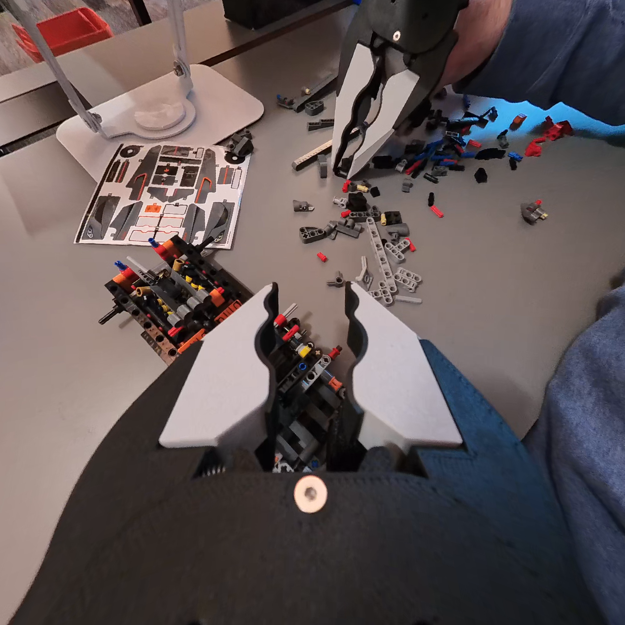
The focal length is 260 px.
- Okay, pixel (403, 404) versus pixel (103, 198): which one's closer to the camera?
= pixel (403, 404)
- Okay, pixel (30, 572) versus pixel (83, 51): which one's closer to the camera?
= pixel (30, 572)
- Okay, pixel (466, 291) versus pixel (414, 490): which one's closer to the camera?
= pixel (414, 490)
